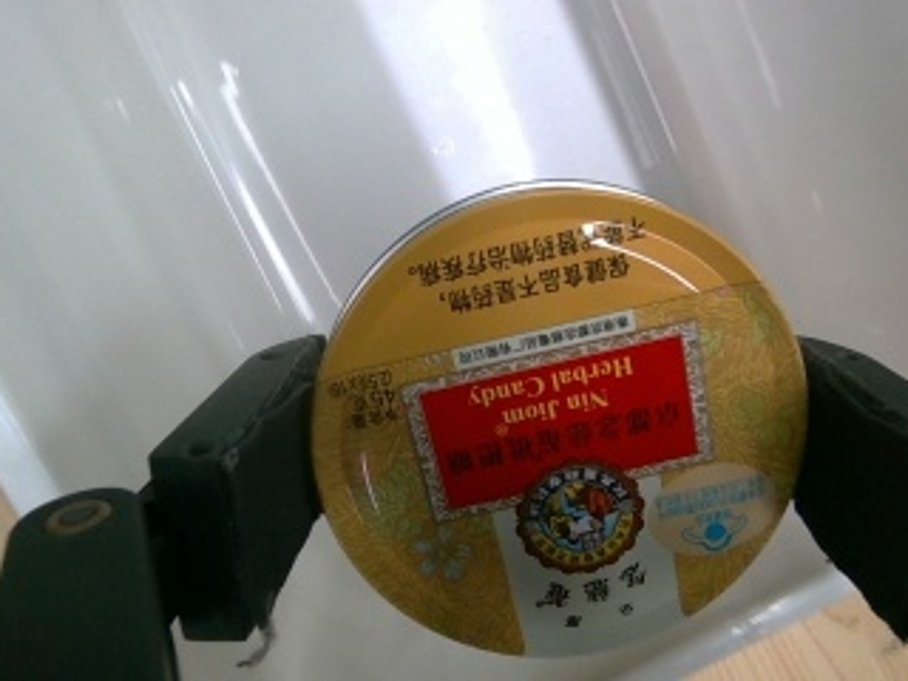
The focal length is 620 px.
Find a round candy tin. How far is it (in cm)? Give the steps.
Position in the image: (563, 398)
Edges: (316, 418), (804, 418)
Size in pixels = 804 − 316 = 488 px
True size ≈ 6.6 cm
Depth = focal length × true size / size in pixels = 620 × 6.6 / 488 = 8.4 cm
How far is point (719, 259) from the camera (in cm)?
7.9
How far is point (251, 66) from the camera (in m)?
0.206
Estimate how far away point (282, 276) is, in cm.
21.3
